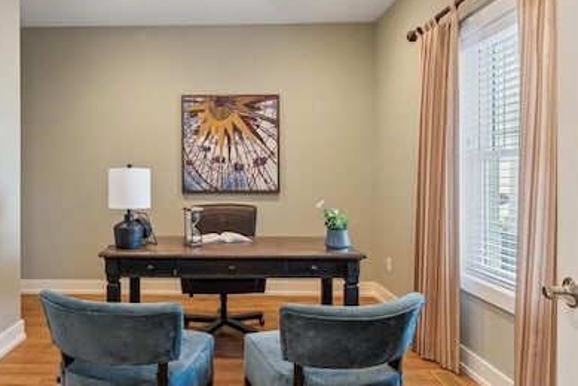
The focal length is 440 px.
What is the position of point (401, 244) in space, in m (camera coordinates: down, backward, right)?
(0.43, -4.00, 0.93)

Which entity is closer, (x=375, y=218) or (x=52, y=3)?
(x=52, y=3)

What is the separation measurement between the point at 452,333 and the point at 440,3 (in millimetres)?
2153

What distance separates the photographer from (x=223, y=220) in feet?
11.6

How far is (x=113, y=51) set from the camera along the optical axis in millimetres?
4201

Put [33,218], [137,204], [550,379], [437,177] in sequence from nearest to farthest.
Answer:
[550,379]
[137,204]
[437,177]
[33,218]

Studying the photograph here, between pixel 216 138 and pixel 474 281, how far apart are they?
2.59 m

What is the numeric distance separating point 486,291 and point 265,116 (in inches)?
99.9

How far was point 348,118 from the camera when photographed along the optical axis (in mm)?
4590

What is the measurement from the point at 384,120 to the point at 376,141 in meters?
0.27

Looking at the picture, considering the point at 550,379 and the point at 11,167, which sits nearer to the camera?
the point at 550,379

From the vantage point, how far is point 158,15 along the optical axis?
3971 mm

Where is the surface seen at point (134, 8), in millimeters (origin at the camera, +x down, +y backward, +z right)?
(-1663, -3757, -1388)

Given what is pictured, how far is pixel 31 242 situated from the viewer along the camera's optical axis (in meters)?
4.16

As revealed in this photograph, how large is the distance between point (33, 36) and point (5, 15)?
1565 mm

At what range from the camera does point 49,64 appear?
413cm

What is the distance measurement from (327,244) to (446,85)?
123 centimetres

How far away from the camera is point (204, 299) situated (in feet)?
13.8

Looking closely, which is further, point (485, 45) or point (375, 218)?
point (375, 218)

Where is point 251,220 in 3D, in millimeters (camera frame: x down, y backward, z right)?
(216, -3546, -314)

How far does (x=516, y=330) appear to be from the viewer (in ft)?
7.50

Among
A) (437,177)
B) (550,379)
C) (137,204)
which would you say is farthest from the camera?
(437,177)

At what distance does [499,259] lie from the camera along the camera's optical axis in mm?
2751
